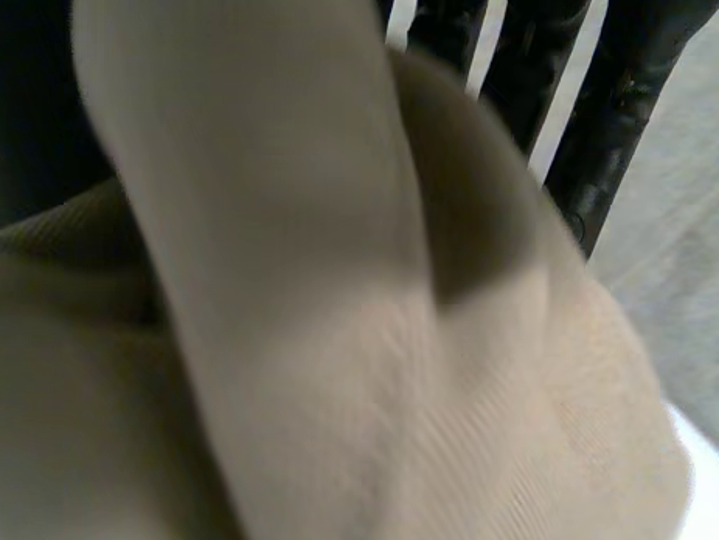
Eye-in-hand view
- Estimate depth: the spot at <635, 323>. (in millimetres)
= 561
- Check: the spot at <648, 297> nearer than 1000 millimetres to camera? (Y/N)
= Y
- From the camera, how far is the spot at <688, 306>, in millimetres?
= 538
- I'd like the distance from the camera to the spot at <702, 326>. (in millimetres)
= 530
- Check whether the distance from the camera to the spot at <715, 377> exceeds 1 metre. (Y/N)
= N
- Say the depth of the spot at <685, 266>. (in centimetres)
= 54.2
